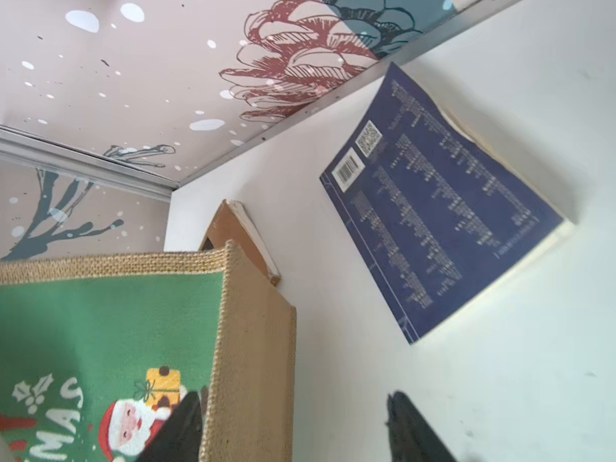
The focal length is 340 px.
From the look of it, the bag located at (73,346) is 22 cm from the camera.
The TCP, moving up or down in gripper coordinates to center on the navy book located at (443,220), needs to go 3 cm down.
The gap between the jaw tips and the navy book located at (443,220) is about 20 cm.
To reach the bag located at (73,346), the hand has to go left.
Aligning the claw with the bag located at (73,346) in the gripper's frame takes 14 cm left and 8 cm down.
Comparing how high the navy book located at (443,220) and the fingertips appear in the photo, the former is higher.
